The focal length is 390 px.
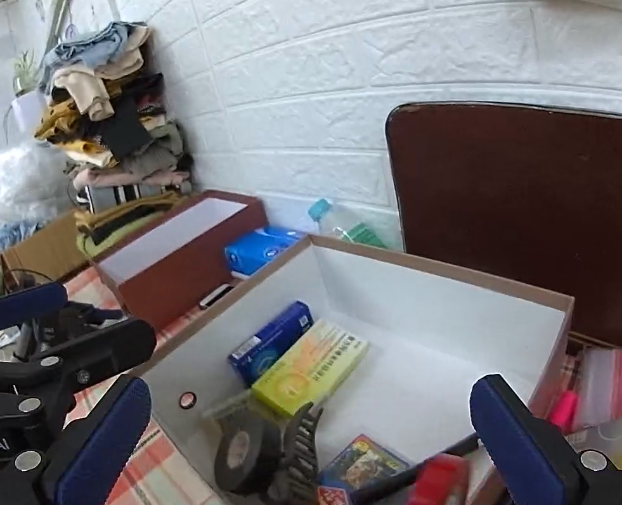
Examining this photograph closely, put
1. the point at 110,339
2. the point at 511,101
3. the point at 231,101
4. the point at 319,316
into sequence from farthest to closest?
the point at 231,101
the point at 319,316
the point at 511,101
the point at 110,339

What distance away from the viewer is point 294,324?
0.43 meters

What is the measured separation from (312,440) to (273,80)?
44.0cm

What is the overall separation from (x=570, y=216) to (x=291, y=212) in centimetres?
42.4

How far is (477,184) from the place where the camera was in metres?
0.35

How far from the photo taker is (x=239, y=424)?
1.044 ft

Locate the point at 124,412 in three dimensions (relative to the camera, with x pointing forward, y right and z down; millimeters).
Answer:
(90, -50, 43)

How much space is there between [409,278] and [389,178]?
0.14 meters

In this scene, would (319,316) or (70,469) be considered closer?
(70,469)

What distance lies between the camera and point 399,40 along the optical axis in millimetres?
341

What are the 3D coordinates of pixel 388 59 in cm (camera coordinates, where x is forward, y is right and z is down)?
(36.2, 7.9, -19.9)

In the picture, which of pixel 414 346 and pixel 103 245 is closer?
pixel 414 346

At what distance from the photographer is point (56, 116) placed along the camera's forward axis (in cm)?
59.3

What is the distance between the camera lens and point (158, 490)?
0.32 meters

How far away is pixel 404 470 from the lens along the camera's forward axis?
0.888 ft

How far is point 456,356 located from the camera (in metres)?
0.38

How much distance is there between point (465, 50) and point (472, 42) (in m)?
0.01

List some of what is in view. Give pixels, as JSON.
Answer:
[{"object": "black marker pen", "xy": [410, 478]}]
